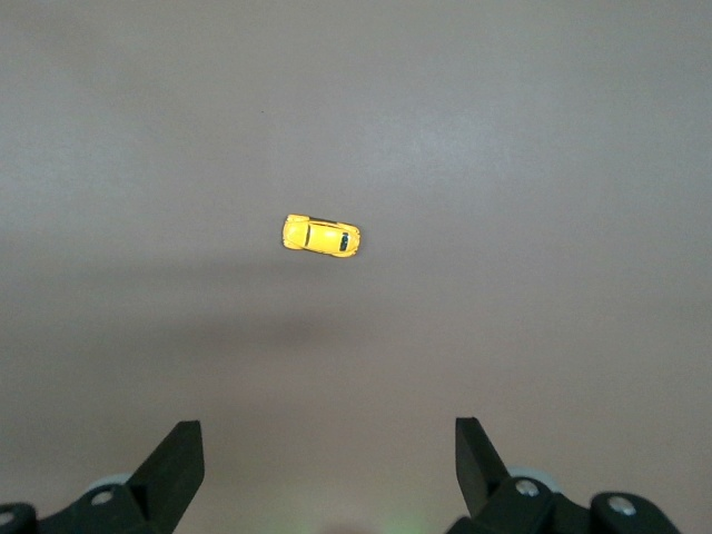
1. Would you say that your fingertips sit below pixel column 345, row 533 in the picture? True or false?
false
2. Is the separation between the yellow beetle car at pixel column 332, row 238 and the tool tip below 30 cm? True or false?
false
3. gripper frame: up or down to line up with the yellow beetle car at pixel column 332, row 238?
up
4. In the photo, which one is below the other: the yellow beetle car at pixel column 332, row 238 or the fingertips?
the fingertips
